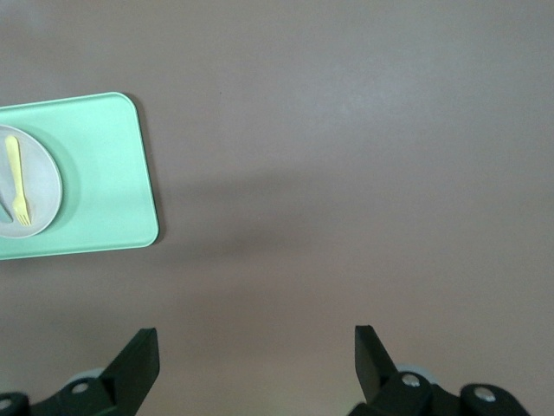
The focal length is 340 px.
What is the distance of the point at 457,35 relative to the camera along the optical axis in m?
0.49

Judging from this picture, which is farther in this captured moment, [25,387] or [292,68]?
[25,387]

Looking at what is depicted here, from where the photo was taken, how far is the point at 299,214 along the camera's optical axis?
1.868ft

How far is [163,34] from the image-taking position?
523 mm

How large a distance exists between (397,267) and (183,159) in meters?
0.41

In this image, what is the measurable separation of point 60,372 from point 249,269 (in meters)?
0.46

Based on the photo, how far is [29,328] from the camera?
661mm

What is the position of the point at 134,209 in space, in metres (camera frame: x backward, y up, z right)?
(-0.587, 0.000, -0.254)

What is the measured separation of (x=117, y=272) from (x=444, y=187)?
0.59 m

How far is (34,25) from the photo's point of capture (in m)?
0.54

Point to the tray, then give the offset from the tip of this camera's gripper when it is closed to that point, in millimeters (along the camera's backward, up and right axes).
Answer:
(104, 173), offset (-415, 122, -293)

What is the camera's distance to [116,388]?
113mm

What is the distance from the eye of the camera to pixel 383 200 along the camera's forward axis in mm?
553

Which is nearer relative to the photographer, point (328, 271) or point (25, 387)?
point (328, 271)

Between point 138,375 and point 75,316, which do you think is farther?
point 75,316

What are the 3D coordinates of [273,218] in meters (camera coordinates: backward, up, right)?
(-0.574, -0.016, -0.009)

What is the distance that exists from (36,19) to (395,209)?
65.6cm

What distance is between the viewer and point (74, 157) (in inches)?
22.68
